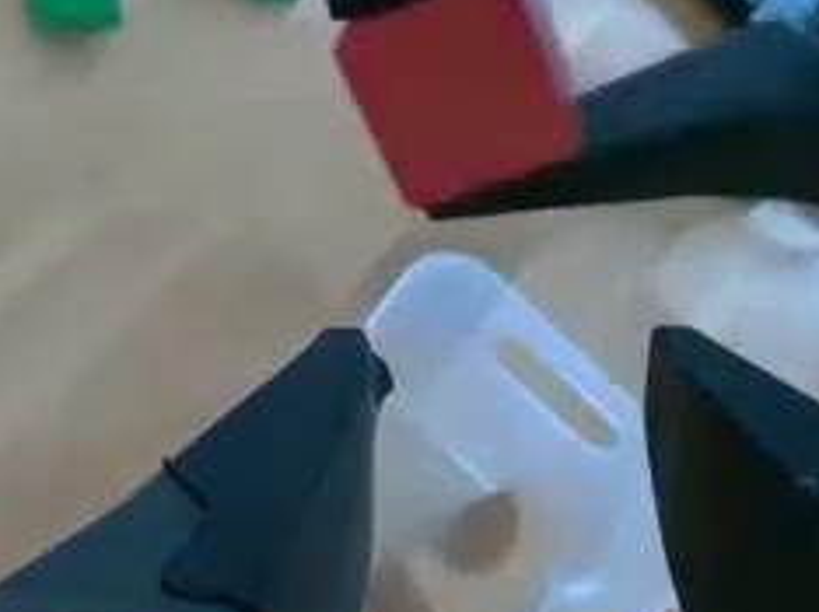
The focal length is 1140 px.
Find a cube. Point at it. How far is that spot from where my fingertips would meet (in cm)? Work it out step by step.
Where the fingertips would meet: at (499, 385), depth ≈ 11.0 cm
Cube: at (456, 85), depth ≈ 17.2 cm
Forward = object depth − fingertip depth = 17.2 − 11.0 = 6.2 cm
Right of the fingertips ≈ -0.1 cm
Down from the fingertips ≈ -3.4 cm
Straight-line distance = √(forward² + right² + down²) = √(6.2² + (-0.1)² + (-3.4)²) = 7.1 cm
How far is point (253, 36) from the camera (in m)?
0.476
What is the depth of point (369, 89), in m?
0.173
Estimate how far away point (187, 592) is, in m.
0.060
